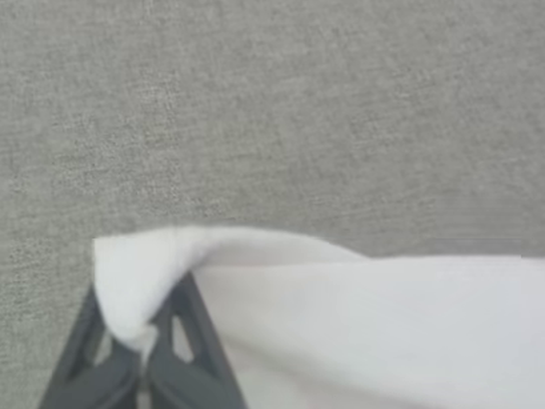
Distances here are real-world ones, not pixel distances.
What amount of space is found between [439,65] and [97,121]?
0.407 ft

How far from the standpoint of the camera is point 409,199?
8.51 inches

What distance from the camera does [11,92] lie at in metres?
0.215

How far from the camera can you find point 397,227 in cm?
21.0

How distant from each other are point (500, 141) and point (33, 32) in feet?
0.553

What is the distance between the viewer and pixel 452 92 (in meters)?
0.242

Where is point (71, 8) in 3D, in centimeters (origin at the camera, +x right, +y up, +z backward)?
(-7.6, 7.4, -24.0)

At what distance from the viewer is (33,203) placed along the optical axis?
195mm

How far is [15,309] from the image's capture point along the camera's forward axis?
178 mm

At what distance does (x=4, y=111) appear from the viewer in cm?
21.1

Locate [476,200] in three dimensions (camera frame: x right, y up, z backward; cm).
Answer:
(6.4, 0.1, -22.0)

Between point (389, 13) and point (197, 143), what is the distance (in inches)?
3.79

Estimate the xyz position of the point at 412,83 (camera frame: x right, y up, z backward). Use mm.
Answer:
(48, 43, -241)

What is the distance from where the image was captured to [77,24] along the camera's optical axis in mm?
236

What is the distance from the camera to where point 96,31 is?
9.26 inches
